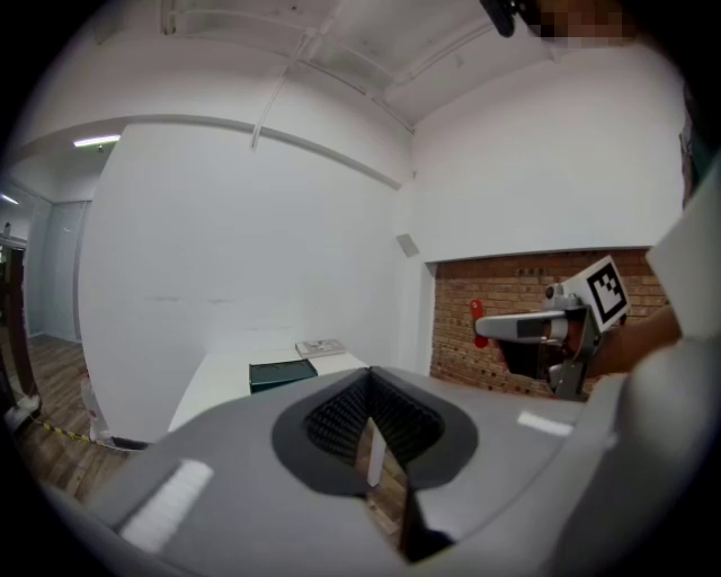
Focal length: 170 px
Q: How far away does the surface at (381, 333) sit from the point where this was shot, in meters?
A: 1.337 m or so.
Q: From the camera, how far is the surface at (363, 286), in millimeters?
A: Somewhere near 1231 mm.
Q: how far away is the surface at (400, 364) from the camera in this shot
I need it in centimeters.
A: That's 146.5 cm.
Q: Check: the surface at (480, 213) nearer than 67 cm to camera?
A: No
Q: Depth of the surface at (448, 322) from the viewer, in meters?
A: About 1.335 m from the camera.
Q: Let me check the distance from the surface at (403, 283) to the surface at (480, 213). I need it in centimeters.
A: It comes to 83.0 cm.
